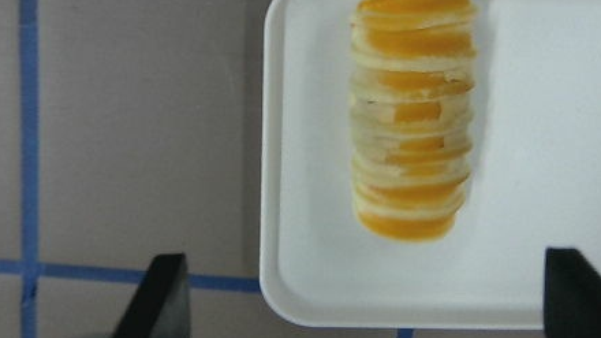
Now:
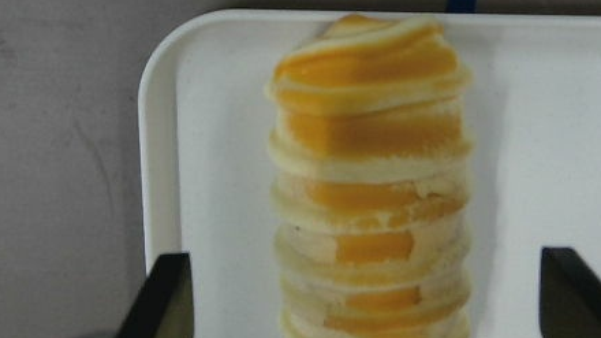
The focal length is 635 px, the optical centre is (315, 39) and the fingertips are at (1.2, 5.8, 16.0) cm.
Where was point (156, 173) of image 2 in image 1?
[272, 72]
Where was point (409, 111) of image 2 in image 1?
[442, 29]
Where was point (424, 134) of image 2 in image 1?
[450, 43]
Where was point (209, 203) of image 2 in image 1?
[302, 93]
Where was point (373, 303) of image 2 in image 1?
[416, 146]
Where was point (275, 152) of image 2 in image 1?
[357, 55]
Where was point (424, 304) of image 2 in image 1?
[445, 148]
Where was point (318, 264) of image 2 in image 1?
[383, 123]
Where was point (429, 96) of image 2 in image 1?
[454, 20]
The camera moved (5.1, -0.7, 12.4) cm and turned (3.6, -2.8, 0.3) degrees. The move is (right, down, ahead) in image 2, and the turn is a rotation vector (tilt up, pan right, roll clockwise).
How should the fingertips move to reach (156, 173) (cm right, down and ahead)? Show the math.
Match in image 1: (272, 72)
Lens distortion: small
With the camera's turn undone = (272, 72) rotated by (-3.6, 2.8, -0.3) degrees = (303, 112)
Disparity in x = 303 - 156 = 147 px
Pixels from centre = 303 - 315 = -12 px
Depth = (focal length * move right - pixels from centre * move ahead) / disparity = (635 * 5.1 - (-12) * 12.4) / 147 = (3238.5 - (-148.8)) / 147 = 3387.3 / 147 = 23.0 cm
Right of the camera = (x - centre x) * depth / focal length = (156 - 315) * 23.0 / 635 = -5.8 cm
Down from the camera = (y - centre y) * depth / focal length = (173 - 39) * 23.0 / 635 = 4.9 cm
From the fingertips = (right, down, depth) - fingertips = (-5.8, 4.9, 23.0) - (1.2, 5.8, 16.0) = (-7.0, -0.9, 7.0) cm
If I closed now, would that point be between the fingertips? no
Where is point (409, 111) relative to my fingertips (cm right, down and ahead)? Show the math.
Match in image 1: (442, 29)
Lens distortion: small
With the camera's turn undone = (442, 29) rotated by (-3.6, 2.8, -0.3) degrees = (475, 68)
Disparity in x = 475 - 409 = 66 px
Pixels from centre = 475 - 315 = 160 px
Depth = (focal length * move right - pixels from centre * move ahead) / disparity = (635 * 5.1 - 160 * 12.4) / 66 = (3238.5 - 1984) / 66 = 1254.5 / 66 = 19.0 cm
Right of the camera = (x - centre x) * depth / focal length = (409 - 315) * 19.0 / 635 = 2.8 cm
Down from the camera = (y - centre y) * depth / focal length = (111 - 39) * 19.0 / 635 = 2.2 cm
From the fingertips = (right, down, depth) - fingertips = (2.8, 2.2, 19.0) - (1.2, 5.8, 16.0) = (1.6, -3.6, 3.0) cm
If I closed now, would that point be between the fingertips? no
